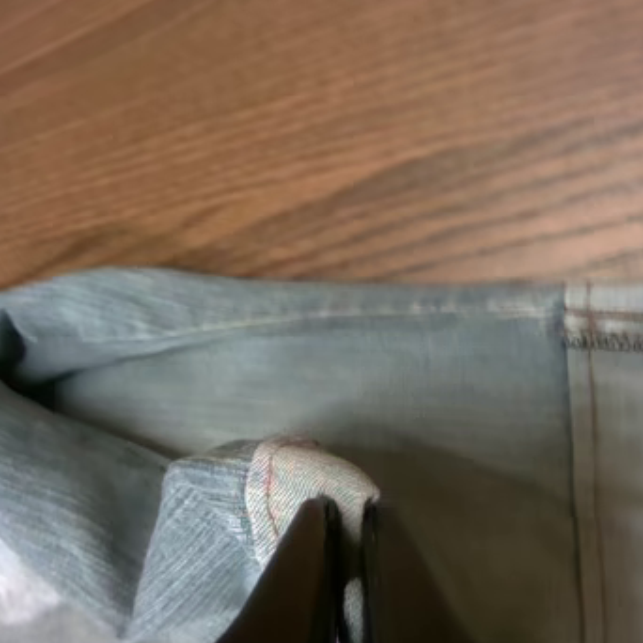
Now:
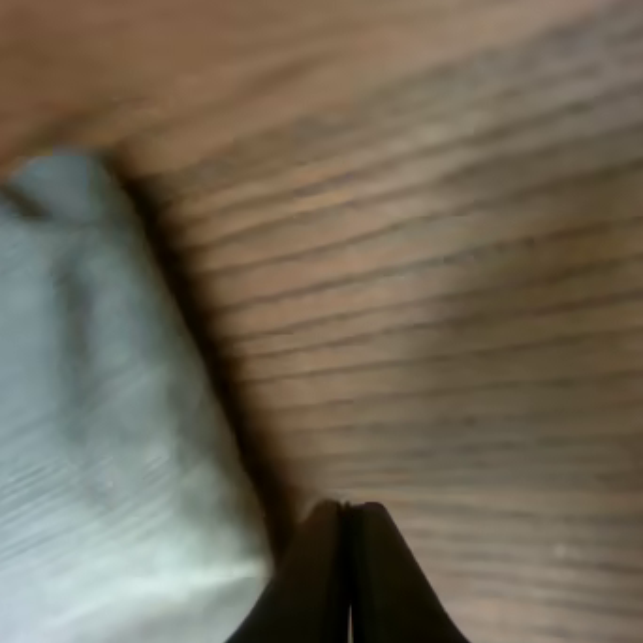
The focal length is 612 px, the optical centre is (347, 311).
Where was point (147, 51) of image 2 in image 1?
[128, 201]
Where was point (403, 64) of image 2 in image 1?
[263, 210]
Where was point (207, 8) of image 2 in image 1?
[161, 176]
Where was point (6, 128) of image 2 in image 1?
[49, 247]
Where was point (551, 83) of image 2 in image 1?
[344, 222]
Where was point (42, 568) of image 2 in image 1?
[9, 526]
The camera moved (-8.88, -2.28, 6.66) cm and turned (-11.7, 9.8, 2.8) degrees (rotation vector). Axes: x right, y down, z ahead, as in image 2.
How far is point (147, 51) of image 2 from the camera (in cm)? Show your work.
In image 1: (128, 201)
Lens distortion: small
Corrected for the turn = (128, 201) rotated by (11.7, -9.8, -2.8) degrees = (-27, 65)
Disparity in x = -27 - 147 = -174 px
Pixels from centre = -27 - 347 = -374 px
Depth = (focal length * move right - pixels from centre * move ahead) / disparity = (612 * (-8.88) - (-374) * 6.66) / (-174) = (-5434.56 - (-2490.84)) / (-174) = -2943.72 / (-174) = 16.9 cm
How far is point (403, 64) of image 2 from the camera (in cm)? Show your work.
In image 1: (263, 210)
Lens distortion: small
Corrected for the turn = (263, 210) rotated by (11.7, -9.8, -2.8) degrees = (135, 75)
Disparity in x = 135 - 403 = -268 px
Pixels from centre = 135 - 347 = -212 px
Depth = (focal length * move right - pixels from centre * move ahead) / disparity = (612 * (-8.88) - (-212) * 6.66) / (-268) = (-5434.56 - (-1411.92)) / (-268) = -4022.64 / (-268) = 15.0 cm
